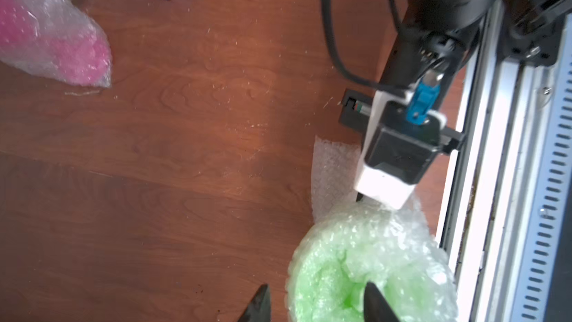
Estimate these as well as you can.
* **the bubble wrap at x=369, y=242 forward offset from fingertips along the tool axis:** 4.1 cm
* **sideways alignment to the bubble wrap at x=369, y=242:** Right by 3.0 cm
